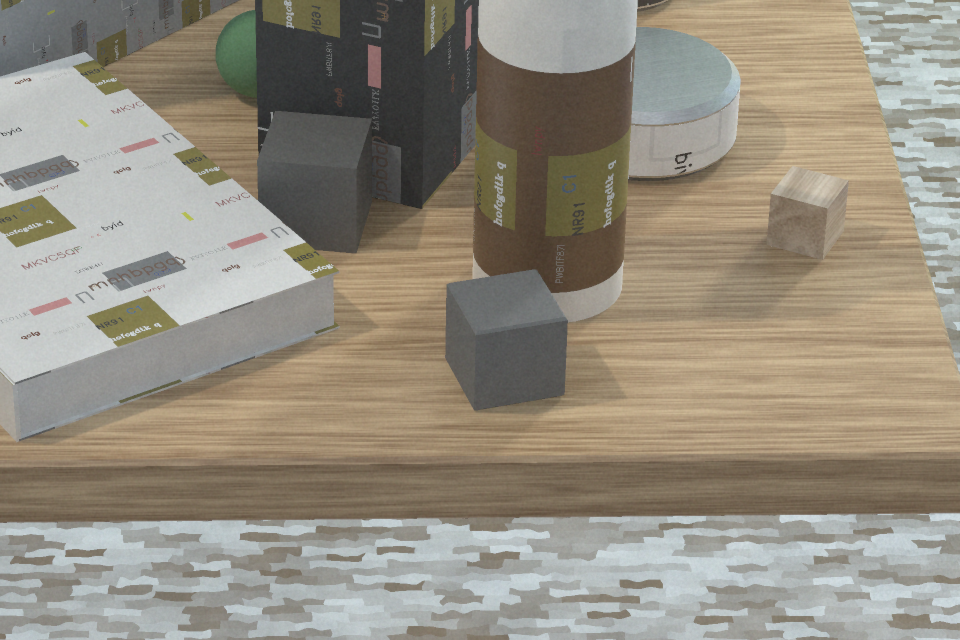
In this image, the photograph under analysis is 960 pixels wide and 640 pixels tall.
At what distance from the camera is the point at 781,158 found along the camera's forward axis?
1406 millimetres

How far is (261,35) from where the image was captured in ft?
4.425

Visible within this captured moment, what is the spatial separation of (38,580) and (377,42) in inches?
54.04

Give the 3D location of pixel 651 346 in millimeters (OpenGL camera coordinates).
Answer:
(69, -11, -1280)

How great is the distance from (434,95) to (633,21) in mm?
134

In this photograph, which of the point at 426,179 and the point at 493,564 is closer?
the point at 426,179

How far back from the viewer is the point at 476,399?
123.6 centimetres

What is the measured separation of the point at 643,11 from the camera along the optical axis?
1518 mm

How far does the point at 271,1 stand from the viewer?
1.338 m

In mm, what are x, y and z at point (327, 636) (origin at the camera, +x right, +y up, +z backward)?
(-124, -257, -2567)

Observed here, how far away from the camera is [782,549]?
2675mm

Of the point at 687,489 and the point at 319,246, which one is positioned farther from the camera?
the point at 319,246

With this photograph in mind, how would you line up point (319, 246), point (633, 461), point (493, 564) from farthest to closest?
point (493, 564) > point (319, 246) > point (633, 461)

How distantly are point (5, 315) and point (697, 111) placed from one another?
323mm

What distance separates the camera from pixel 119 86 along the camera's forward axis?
139.2cm

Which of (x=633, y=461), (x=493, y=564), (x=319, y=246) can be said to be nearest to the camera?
(x=633, y=461)

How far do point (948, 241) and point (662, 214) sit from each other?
1.764 m

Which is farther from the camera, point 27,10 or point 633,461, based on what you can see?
point 27,10

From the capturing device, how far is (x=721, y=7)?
152.3 cm

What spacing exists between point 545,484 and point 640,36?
0.282m

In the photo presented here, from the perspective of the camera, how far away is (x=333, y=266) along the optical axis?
1274 mm

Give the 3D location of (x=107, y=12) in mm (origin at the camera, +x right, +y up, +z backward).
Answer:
(-171, 141, -1448)

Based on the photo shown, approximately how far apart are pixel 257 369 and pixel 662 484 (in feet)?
0.555
